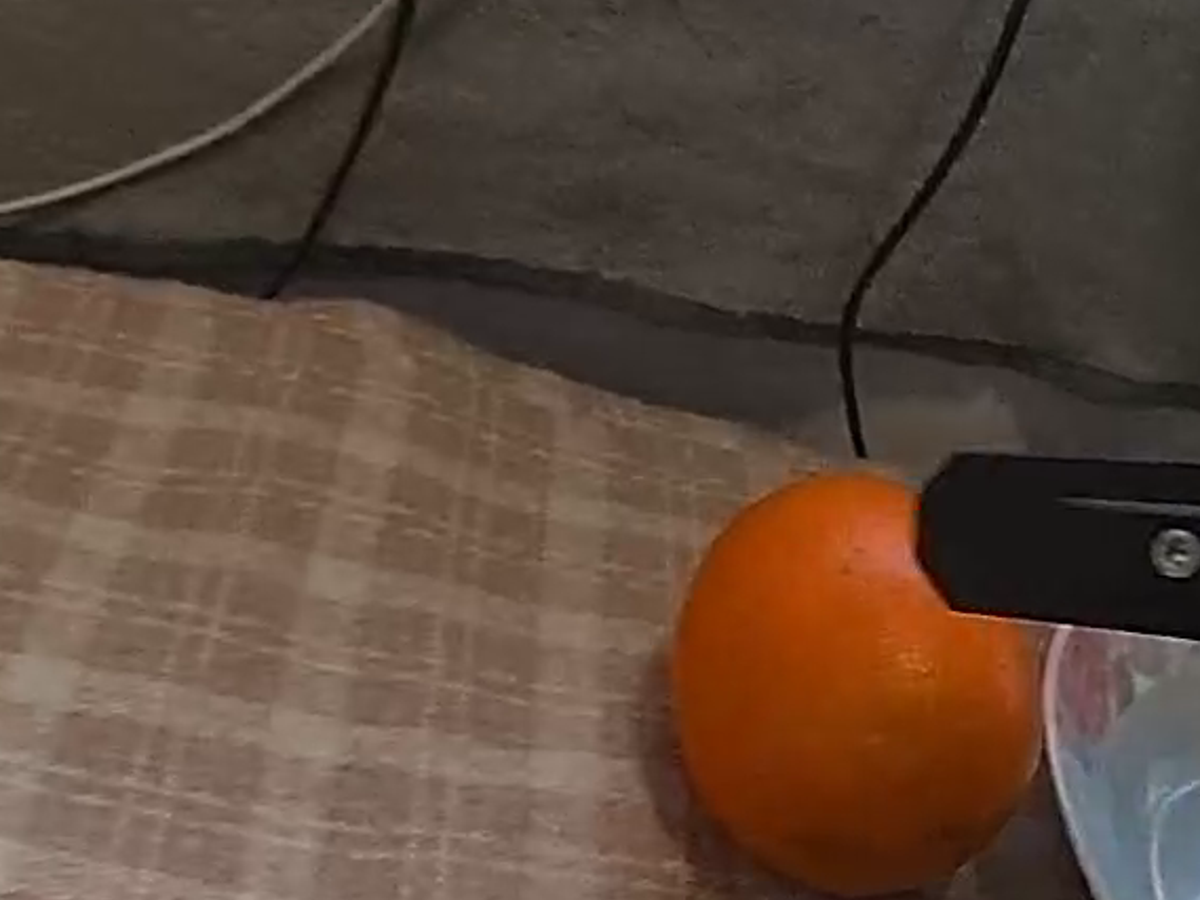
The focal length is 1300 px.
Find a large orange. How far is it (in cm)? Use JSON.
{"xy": [850, 726], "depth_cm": 20.6}
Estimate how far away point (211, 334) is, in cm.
27.4
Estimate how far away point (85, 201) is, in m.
0.287
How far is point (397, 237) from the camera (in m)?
0.309
